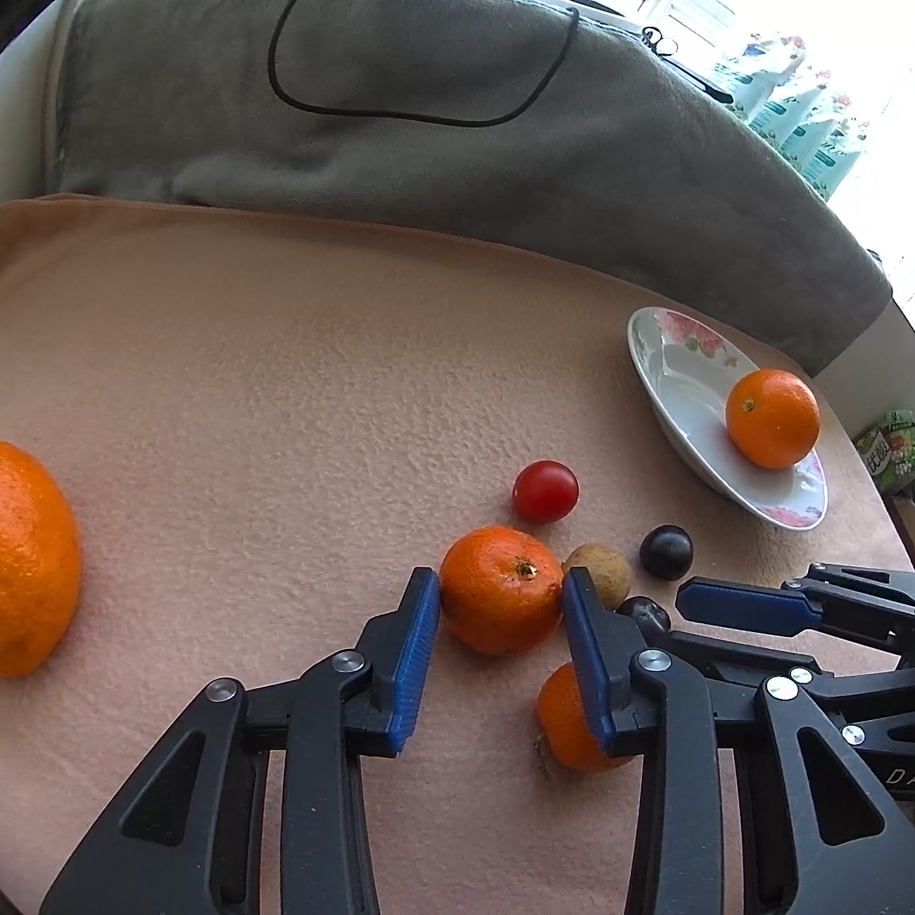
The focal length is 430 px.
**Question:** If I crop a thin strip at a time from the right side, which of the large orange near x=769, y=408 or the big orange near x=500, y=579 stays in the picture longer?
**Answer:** the big orange

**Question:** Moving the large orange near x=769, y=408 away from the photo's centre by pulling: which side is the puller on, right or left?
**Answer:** right

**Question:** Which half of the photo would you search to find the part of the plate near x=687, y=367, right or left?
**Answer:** right

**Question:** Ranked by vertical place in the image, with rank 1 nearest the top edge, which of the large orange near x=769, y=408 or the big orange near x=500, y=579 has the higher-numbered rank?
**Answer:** the big orange

